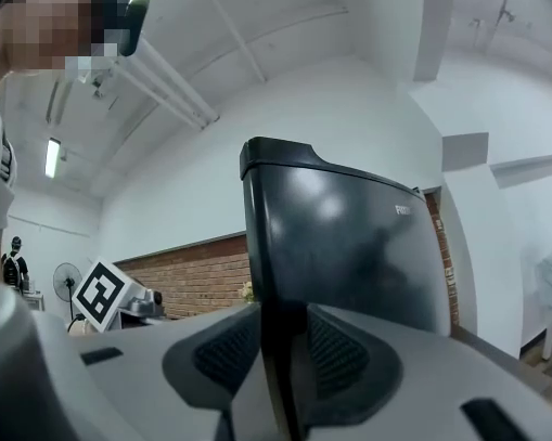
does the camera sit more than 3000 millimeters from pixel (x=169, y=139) No.
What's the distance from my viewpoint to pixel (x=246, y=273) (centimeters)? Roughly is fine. Around 124 centimeters.
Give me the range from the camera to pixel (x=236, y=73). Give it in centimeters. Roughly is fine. Pixel (x=236, y=73) sits about 148 centimeters away.
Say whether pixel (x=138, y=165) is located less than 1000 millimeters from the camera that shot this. No.
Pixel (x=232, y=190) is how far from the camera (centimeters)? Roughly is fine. Looks like 133 centimeters.
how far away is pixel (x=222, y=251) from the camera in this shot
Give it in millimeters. Somewhere near 1378 millimeters.
